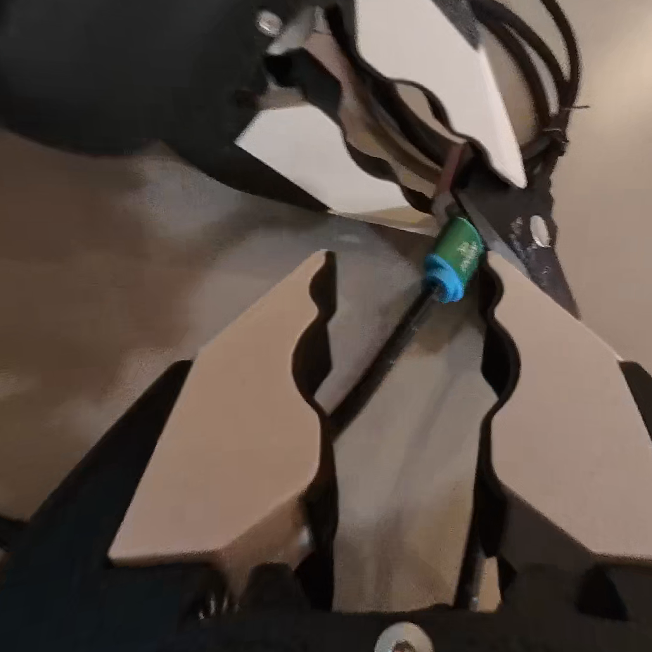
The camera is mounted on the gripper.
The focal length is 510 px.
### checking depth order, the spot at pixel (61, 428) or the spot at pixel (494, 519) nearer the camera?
The spot at pixel (494, 519)

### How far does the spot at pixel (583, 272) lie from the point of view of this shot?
Roughly 25.5 centimetres

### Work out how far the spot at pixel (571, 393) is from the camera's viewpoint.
Roughly 8.1 centimetres

